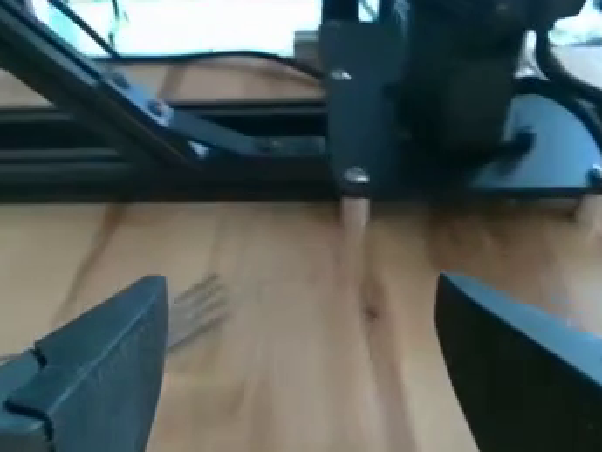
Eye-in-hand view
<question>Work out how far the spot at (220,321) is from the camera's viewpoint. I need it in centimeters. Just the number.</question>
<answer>21.6</answer>
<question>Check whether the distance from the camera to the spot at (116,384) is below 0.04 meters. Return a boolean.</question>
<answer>False</answer>
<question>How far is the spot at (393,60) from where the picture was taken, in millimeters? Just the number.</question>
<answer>340</answer>
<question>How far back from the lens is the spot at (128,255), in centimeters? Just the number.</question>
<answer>24.7</answer>
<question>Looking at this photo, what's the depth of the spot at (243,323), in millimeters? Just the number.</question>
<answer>217</answer>
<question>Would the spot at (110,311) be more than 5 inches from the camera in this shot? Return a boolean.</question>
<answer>False</answer>
